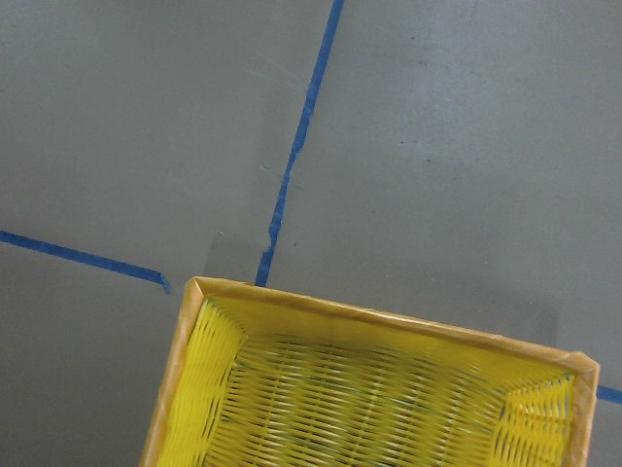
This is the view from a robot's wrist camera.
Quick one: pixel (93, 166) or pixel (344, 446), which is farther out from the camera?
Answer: Pixel (93, 166).
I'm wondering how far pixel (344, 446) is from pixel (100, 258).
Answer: 268 millimetres.
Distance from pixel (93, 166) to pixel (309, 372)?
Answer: 276 millimetres.
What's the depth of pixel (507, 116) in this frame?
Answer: 393 millimetres.
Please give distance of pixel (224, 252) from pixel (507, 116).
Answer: 276 millimetres.
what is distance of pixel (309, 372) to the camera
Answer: 364 millimetres.
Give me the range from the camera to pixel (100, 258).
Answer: 410 millimetres.
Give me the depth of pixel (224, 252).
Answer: 399 millimetres.
